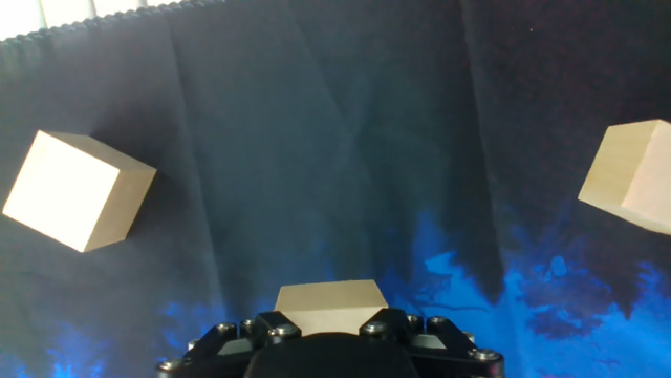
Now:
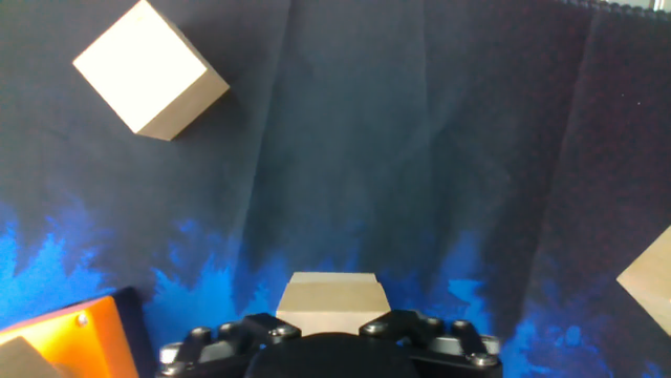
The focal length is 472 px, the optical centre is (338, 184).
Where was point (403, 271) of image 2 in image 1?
[379, 270]
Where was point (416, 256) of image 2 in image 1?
[386, 252]
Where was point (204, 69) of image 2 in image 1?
[118, 171]
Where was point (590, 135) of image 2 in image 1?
[498, 78]
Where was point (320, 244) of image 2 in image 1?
[295, 276]
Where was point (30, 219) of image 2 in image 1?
[34, 357]
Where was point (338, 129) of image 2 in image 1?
[268, 167]
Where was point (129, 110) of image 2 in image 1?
[67, 233]
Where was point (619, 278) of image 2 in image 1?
[579, 197]
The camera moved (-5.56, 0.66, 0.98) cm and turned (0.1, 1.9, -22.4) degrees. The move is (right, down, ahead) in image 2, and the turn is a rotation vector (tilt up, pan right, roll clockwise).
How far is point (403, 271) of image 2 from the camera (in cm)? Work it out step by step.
In image 1: (379, 270)
Lens distortion: small
Without the rotation = (379, 270) rotated by (-0.1, -1.9, 22.4) degrees = (328, 277)
Shift in x = 328 − 403 = -75 px
Pixels from centre = 328 − 338 = -10 px
Depth = (focal length × move right − pixels from centre × move ahead) / shift = (472 × (-5.56) − (-10) × 0.98) / (-75) = (-2624.32 − (-9.8)) / (-75) = -2614.52 / (-75) = 34.9 cm
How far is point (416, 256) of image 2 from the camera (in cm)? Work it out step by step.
In image 1: (386, 252)
Lens distortion: small
Without the rotation = (386, 252) rotated by (-0.1, -1.9, 22.4) degrees = (341, 263)
Shift in x = 341 − 416 = -75 px
Pixels from centre = 341 − 338 = 3 px
Depth = (focal length × move right − pixels from centre × move ahead) / shift = (472 × (-5.56) − 3 × 0.98) / (-75) = (-2624.32 − 2.94) / (-75) = -2627.26 / (-75) = 35.0 cm
